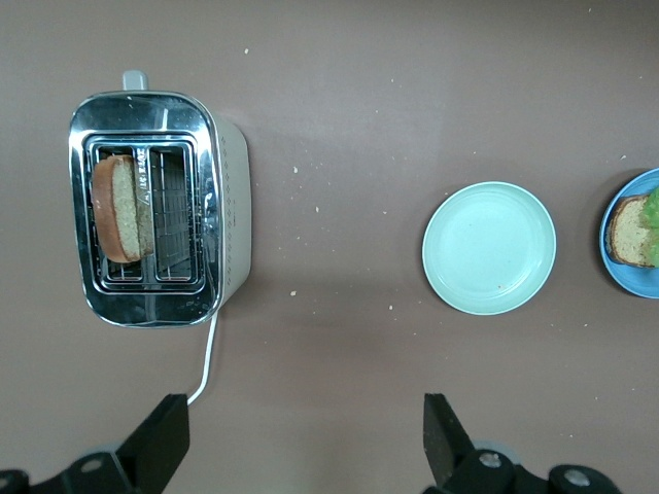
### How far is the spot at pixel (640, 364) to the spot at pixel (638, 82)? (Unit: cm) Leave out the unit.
43

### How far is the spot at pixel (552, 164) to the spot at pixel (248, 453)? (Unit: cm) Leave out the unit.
66

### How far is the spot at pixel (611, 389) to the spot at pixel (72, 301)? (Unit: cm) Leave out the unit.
87

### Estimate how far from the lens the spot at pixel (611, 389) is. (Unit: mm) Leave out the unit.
642

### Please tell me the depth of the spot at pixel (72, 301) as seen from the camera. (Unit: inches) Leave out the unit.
24

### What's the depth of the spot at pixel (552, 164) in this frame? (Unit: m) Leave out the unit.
0.59

